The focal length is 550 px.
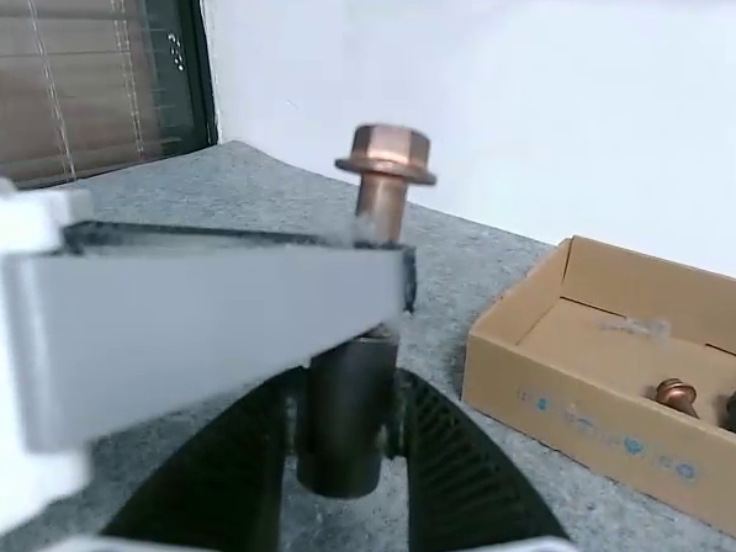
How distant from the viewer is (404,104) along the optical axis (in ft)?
1.783

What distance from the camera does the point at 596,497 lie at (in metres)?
0.249

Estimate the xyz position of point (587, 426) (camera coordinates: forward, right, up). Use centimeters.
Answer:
(25.4, 10.1, -6.9)

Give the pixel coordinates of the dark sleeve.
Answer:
(344, 441)

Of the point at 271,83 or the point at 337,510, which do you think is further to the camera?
the point at 271,83

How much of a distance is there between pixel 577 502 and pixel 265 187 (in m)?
0.449

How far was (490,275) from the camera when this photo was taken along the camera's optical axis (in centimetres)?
43.3

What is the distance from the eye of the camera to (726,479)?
8.62 inches

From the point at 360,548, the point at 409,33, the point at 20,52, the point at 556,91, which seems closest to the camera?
the point at 360,548

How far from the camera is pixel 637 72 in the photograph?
0.413 m

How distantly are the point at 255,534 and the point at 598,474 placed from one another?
225 millimetres

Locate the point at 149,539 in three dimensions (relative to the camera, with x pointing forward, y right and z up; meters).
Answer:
(0.076, -0.029, -0.035)

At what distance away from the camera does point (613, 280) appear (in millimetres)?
366

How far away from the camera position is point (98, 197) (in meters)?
0.568

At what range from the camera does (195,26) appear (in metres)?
0.718

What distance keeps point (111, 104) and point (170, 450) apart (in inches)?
22.25

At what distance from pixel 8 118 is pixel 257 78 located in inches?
10.94

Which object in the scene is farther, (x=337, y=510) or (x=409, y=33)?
(x=409, y=33)
